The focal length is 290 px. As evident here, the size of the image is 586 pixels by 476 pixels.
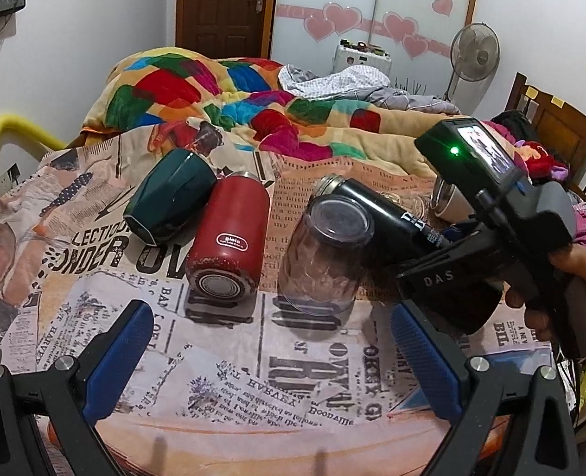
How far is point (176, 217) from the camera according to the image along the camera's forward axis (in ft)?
0.84

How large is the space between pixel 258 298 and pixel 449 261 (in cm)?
16.0

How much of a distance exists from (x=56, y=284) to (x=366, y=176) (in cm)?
53.9

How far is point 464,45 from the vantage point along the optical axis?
121.0cm

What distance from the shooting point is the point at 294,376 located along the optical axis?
0.20 m

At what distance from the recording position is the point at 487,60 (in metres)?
1.24

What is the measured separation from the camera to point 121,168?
0.51m

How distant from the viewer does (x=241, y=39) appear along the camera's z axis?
7.153 feet

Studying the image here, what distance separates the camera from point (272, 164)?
53.4 cm

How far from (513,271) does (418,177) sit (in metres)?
0.52

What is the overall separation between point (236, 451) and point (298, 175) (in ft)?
1.50

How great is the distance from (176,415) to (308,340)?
4.80 inches

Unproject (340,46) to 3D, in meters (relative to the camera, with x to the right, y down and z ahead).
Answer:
(0.332, -1.241, 1.539)

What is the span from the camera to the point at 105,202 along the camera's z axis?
1.431 feet

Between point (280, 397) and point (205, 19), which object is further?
point (205, 19)

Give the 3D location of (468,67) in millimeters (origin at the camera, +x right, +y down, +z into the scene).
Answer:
(1152, -1053, 1315)

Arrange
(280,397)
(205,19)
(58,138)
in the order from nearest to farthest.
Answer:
1. (280,397)
2. (58,138)
3. (205,19)

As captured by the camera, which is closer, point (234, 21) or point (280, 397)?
point (280, 397)

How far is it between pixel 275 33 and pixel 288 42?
12.0cm

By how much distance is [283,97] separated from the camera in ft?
2.56

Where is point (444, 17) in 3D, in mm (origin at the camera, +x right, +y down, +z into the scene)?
(1225, -1662, 1463)

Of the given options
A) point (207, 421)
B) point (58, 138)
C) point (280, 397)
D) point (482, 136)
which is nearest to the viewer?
point (482, 136)

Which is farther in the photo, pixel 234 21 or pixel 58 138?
pixel 234 21
